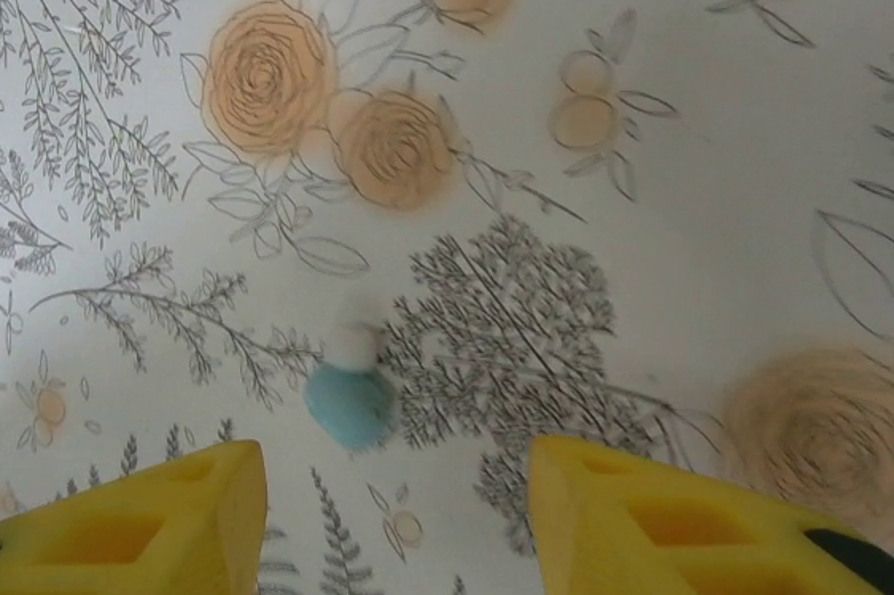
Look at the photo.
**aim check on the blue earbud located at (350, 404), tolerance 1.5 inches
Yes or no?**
yes

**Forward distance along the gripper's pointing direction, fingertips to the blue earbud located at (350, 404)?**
~41 millimeters

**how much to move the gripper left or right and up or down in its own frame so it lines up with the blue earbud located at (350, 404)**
left by 10 millimeters; down by 22 millimeters

